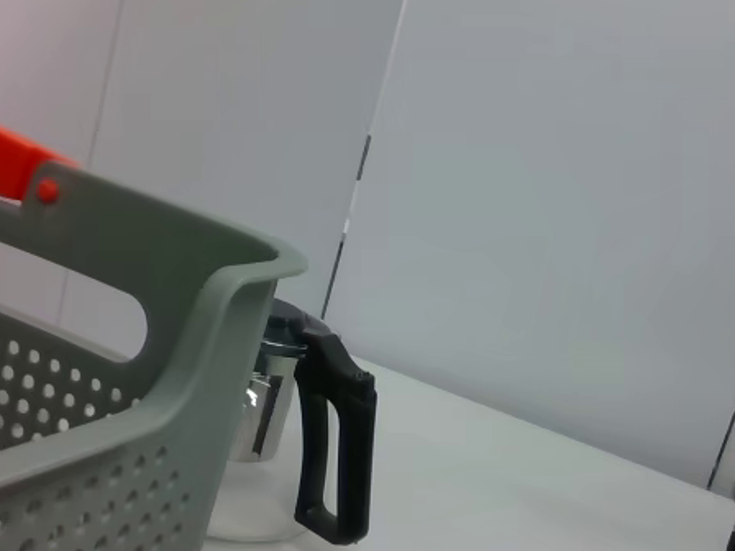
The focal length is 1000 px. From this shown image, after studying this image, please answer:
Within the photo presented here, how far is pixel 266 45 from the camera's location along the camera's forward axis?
74.3 centimetres

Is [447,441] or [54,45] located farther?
[447,441]

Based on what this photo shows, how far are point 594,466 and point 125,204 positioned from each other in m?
0.56

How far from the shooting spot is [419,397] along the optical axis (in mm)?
865

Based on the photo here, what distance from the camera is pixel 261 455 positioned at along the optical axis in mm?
547

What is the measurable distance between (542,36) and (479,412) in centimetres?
33.0

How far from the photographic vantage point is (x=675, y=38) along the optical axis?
2.734ft

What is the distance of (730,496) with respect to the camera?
85.9 centimetres

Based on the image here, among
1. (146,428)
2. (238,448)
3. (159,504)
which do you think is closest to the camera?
(146,428)

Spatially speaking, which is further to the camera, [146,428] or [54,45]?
[54,45]

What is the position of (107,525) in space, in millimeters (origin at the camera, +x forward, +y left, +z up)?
(260, 67, -65)

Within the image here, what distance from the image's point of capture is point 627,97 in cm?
85.0

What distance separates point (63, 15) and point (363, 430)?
0.895 ft

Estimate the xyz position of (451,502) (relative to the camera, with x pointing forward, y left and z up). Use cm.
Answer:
(65.8, -5.6, -15.2)

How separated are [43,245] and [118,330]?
1.016ft

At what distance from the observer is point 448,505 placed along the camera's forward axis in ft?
2.13

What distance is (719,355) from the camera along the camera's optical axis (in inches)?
33.48
